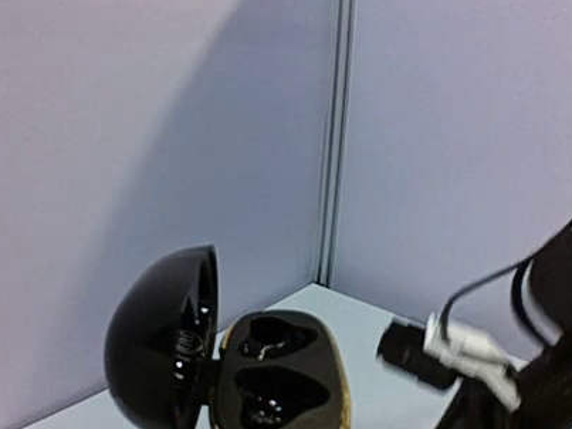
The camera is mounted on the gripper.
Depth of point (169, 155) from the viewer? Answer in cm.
64.4
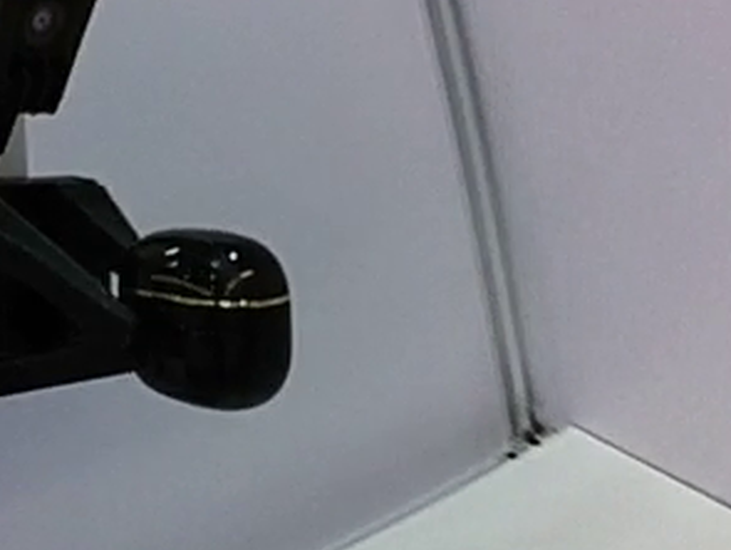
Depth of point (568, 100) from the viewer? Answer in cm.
64.6
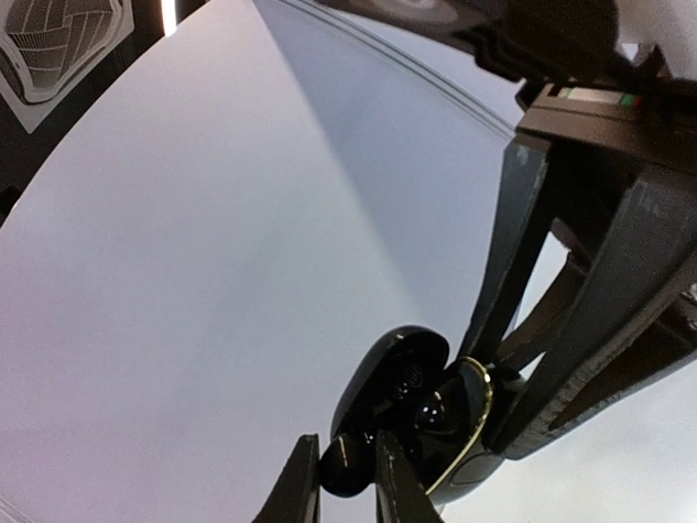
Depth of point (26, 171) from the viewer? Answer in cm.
158.3
